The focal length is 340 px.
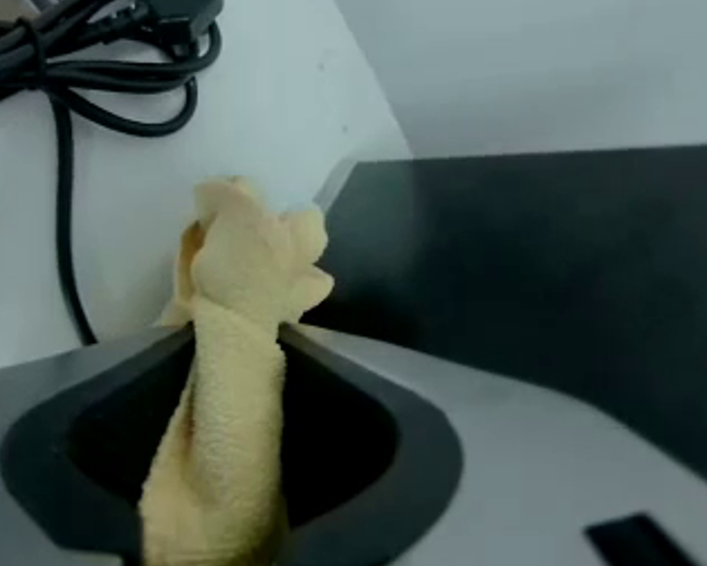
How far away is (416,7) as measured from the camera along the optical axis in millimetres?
252

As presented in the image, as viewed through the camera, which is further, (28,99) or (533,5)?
(533,5)

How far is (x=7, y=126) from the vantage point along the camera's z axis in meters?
0.068

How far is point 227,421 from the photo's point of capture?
102 mm

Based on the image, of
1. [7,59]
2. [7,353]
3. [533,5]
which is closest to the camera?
[7,59]

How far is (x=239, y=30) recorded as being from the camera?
0.138 metres

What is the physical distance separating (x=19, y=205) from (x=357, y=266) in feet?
0.484

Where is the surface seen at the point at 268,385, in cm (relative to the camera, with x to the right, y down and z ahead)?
(-2.4, 3.2, 10.6)

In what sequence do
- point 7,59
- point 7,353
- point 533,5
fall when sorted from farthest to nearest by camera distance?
1. point 533,5
2. point 7,353
3. point 7,59

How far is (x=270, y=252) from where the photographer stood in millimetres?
110

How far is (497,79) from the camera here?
11.57 inches

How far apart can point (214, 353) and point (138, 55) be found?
0.401ft

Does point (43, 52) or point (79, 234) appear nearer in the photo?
point (43, 52)

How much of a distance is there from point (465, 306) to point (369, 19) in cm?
29.0

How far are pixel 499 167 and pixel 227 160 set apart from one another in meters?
0.135

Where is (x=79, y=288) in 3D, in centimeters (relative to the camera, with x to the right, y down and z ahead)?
(-10.8, 1.0, 11.2)

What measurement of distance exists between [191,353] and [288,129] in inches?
5.62

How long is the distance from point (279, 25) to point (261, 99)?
53mm

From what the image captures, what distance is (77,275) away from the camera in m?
0.109

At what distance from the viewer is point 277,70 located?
6.57 inches

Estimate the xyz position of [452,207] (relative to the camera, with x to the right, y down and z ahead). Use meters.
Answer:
(0.047, -0.033, 0.163)

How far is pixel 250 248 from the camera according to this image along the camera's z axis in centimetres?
10.6

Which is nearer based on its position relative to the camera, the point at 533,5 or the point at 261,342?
the point at 261,342
